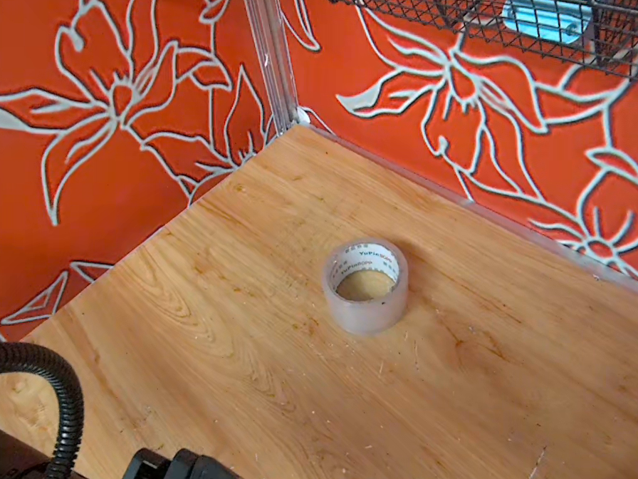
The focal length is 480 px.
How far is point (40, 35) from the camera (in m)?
0.540
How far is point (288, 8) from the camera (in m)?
0.673
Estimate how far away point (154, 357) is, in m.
0.575
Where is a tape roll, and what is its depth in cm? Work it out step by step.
Pixel: (362, 316)
Edge pixels: (365, 239), (365, 335)
Span in pixels = 335 − 239 = 96 px
Physical span ≈ 10.5 cm
Distance from the camera = focal length × physical span ÷ span in pixels = 480 × 10.5 ÷ 96 = 52.5 cm
